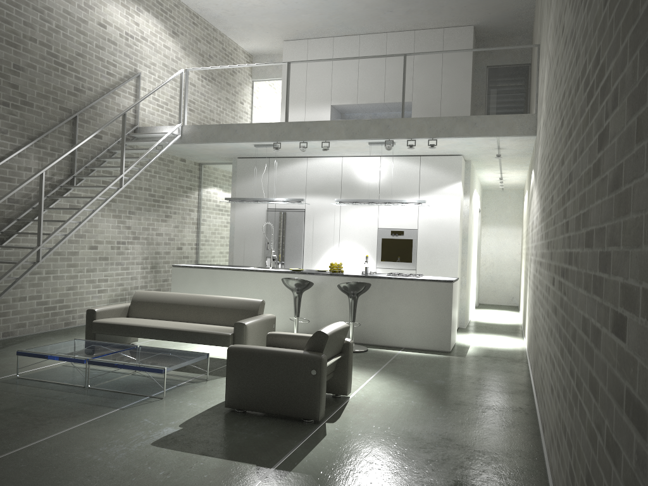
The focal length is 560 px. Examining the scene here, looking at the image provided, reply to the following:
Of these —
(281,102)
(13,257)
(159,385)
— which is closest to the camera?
(159,385)

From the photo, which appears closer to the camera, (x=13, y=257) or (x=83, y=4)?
(x=13, y=257)

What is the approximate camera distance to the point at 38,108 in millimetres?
7701

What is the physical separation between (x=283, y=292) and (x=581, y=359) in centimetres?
627

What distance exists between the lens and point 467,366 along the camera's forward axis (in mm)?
6740

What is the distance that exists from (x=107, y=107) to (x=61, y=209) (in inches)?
89.8

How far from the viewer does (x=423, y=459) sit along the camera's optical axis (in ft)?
12.2

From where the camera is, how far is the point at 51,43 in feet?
25.9

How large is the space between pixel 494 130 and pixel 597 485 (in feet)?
21.7

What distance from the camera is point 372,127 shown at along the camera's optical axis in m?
8.38

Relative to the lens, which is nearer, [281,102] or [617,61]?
[617,61]

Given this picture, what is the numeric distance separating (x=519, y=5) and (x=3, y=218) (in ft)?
30.8

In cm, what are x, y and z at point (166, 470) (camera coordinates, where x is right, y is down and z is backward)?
(-95, 137, -339)

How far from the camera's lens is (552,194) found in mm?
4347

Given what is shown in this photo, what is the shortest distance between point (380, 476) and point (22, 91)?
22.4ft

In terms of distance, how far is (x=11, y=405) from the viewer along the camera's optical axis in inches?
178

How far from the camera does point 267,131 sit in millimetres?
8915

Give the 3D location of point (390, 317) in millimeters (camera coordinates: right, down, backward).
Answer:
(925, 1049, -7849)

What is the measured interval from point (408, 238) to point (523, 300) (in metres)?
2.80

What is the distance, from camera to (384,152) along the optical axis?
9.50m

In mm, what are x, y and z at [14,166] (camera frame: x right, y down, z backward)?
(-4061, -1002, -7373)

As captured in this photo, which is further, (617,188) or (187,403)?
(187,403)

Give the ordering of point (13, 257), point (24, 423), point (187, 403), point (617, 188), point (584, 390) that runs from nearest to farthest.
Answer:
point (617, 188)
point (584, 390)
point (24, 423)
point (187, 403)
point (13, 257)
